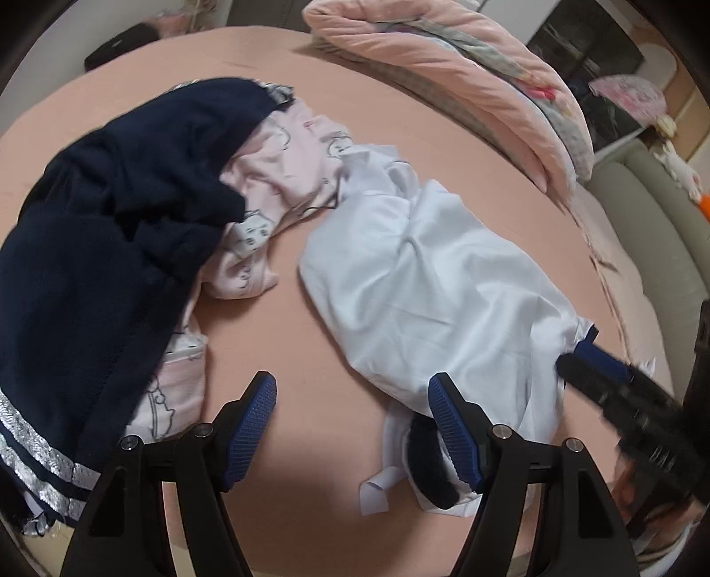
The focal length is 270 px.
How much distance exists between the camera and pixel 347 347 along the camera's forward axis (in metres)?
0.151

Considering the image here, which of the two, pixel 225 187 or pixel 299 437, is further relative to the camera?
pixel 299 437

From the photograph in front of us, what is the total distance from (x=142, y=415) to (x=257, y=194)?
0.451 feet

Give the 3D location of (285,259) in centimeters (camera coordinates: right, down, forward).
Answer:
(-4.6, -3.0, 18.5)

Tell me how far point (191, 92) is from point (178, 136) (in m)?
0.060

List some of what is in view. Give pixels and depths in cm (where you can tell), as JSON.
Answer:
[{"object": "dark blue garment", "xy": [102, 240]}, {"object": "pale pink printed garment", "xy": [275, 178], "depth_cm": 16.0}, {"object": "folded pink quilt", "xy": [448, 76]}, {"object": "bed", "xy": [337, 107], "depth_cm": 35.6}, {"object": "white shirt", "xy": [426, 284], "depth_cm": 14.3}]

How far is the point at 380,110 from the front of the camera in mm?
411

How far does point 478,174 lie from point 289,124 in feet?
1.202

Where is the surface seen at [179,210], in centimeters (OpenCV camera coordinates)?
(-7.4, -4.0, 9.6)

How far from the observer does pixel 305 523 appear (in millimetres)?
107

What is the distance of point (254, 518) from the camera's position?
0.100 metres

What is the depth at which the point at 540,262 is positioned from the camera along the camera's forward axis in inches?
14.01

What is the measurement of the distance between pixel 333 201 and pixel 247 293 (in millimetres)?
123

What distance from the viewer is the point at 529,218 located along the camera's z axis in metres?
0.428

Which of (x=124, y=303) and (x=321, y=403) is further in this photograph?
(x=321, y=403)

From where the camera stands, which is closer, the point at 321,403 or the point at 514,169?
the point at 321,403

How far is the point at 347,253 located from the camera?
0.157 meters

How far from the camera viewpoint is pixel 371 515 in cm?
12.0
